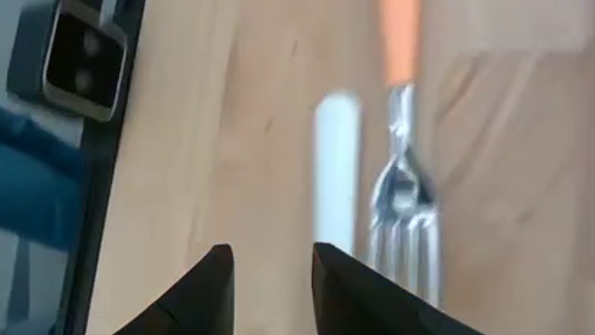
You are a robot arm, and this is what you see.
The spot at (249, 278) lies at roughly 18.6 centimetres from the camera.
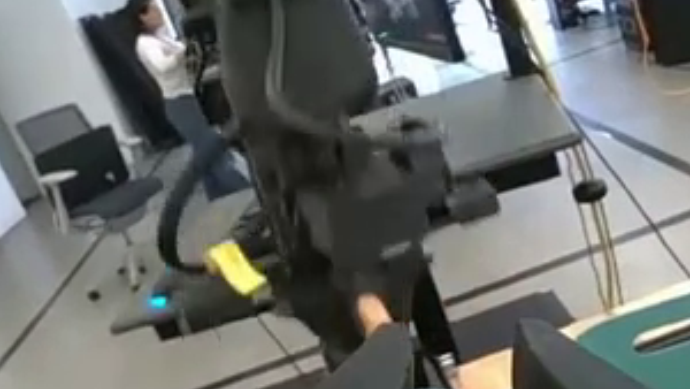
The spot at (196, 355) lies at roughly 312.9 centimetres from the camera.
